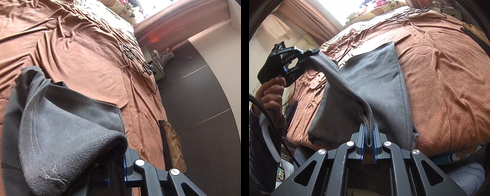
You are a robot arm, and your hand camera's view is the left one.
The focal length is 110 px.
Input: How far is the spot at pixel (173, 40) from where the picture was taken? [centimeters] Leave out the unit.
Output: 154
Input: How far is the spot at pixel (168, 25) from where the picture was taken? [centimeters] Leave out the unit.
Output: 128
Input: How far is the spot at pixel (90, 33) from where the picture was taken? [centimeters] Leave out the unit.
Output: 47
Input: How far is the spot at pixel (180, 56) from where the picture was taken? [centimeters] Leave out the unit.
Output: 164
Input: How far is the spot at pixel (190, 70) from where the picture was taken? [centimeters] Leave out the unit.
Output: 148
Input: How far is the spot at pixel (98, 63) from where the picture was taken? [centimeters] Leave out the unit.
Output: 44
